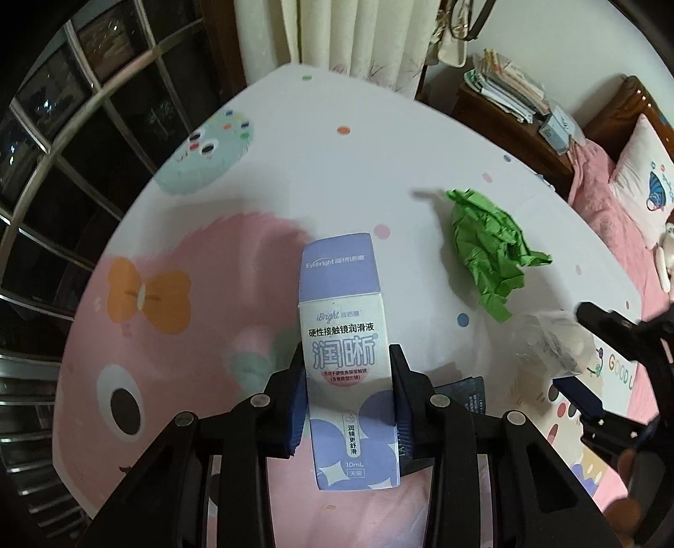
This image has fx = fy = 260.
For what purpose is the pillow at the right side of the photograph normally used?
Supporting the head during rest

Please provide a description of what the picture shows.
A black gripper is positioned around an upright-facing purple-and-white carton above a cartoon-printed surface that also holds a crumpled green item and clear plastic, with a pink bed and a stack of papers in the background.

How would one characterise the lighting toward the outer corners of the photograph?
Dim, with dark corners

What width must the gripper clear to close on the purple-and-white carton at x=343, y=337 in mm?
35 millimetres

